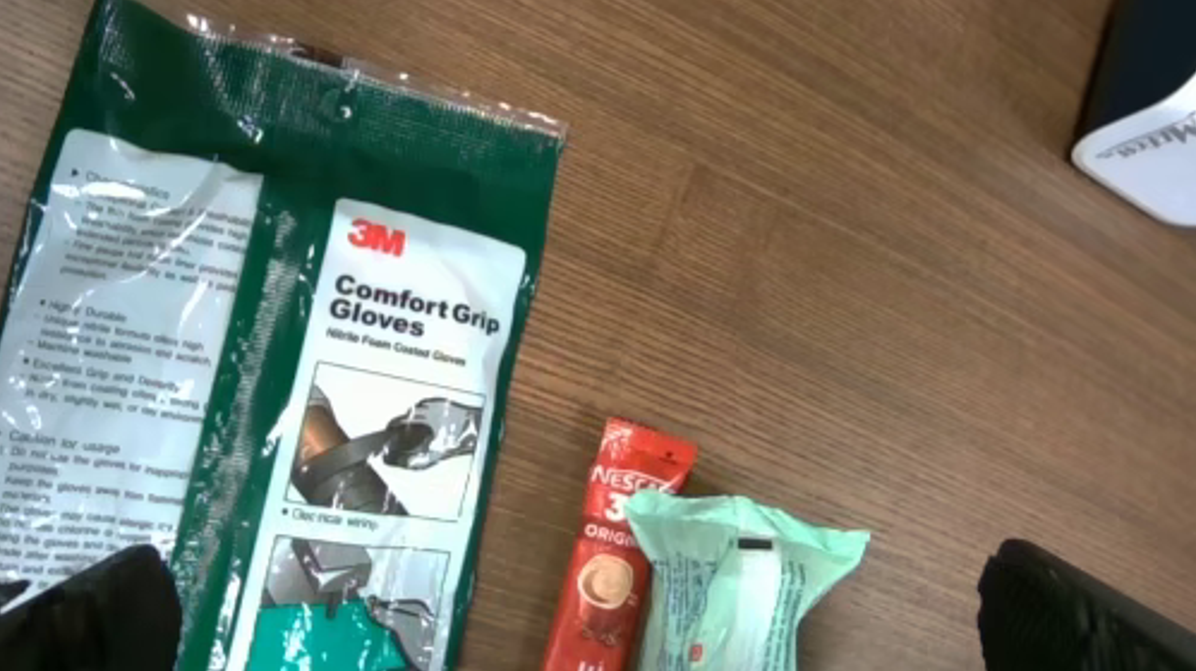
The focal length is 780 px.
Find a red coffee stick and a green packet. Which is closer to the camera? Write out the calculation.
Red coffee stick: pixel (643, 456), depth ≈ 25.2 cm
Green packet: pixel (276, 264), depth ≈ 21.2 cm
Compare the depths: 21.2 < 25.2
Closer: green packet
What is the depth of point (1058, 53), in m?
0.337
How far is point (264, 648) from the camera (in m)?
0.205
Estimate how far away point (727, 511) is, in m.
0.247
